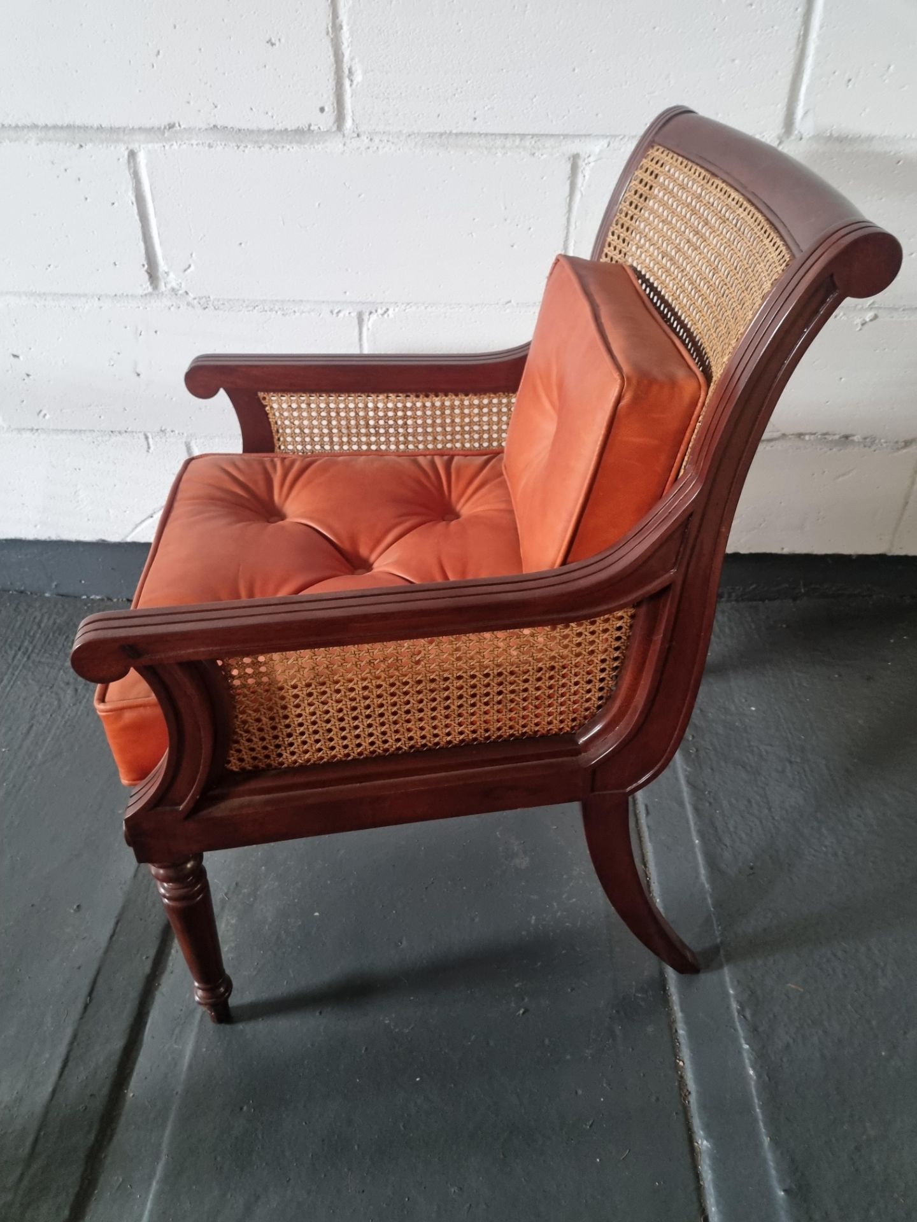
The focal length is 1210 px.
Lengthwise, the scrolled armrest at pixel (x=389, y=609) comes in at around 545 millimeters.
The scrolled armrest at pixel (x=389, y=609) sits 1081 millimeters from the camera.
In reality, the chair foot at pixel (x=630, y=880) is 46 millimeters wide.
